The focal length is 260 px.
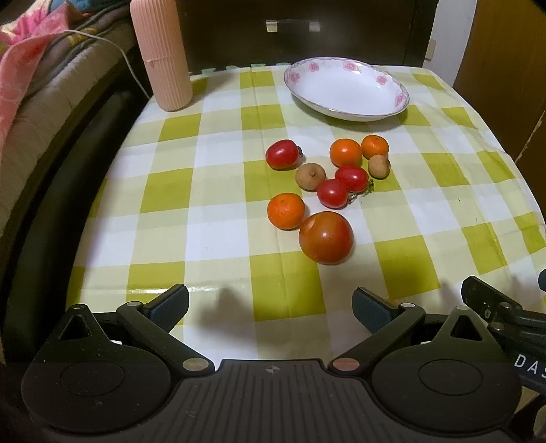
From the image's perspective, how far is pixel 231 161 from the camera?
276 millimetres

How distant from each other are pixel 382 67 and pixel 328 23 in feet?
0.456

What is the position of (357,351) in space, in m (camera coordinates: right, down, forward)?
(0.025, 0.036, 0.066)

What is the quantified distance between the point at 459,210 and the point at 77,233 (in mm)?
434

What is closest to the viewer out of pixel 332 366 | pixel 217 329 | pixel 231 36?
pixel 332 366

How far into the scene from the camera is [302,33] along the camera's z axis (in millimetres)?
353

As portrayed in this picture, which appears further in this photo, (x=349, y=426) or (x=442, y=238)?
(x=442, y=238)

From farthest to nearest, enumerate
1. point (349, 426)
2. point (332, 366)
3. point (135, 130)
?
point (135, 130)
point (332, 366)
point (349, 426)

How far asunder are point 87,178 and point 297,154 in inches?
10.08

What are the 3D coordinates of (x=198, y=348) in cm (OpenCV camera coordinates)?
(-5.7, 9.1, 17.6)

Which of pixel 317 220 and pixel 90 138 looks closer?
pixel 317 220

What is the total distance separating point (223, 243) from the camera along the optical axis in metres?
0.224

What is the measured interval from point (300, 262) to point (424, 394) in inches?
6.86

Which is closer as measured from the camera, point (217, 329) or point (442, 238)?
point (217, 329)

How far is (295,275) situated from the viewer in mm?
208

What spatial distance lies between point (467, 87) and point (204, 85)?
0.982 meters

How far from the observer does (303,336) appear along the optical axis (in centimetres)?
18.1

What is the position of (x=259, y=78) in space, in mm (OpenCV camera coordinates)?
(-21, -257, 375)

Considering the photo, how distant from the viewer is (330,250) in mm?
189

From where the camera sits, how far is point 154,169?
0.897 feet

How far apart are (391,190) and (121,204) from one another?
0.297 m

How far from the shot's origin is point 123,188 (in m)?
0.259

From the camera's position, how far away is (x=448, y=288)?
194 mm
